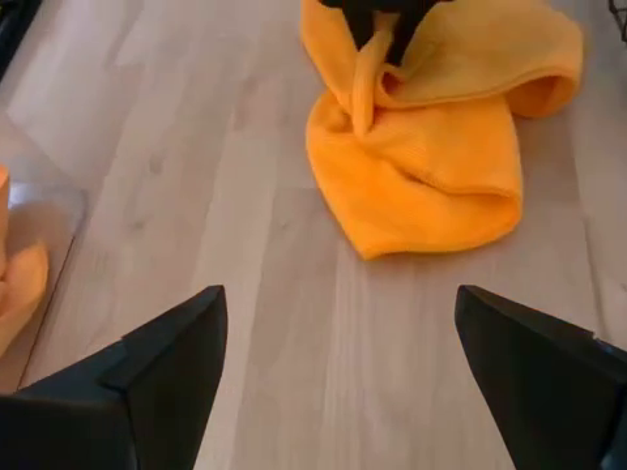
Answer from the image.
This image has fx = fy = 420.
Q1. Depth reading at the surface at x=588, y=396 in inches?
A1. Close to 2.5 inches.

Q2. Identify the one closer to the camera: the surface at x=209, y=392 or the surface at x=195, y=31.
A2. That would be the surface at x=209, y=392.

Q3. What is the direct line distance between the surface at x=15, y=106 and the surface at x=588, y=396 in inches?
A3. My estimate is 18.6 inches.

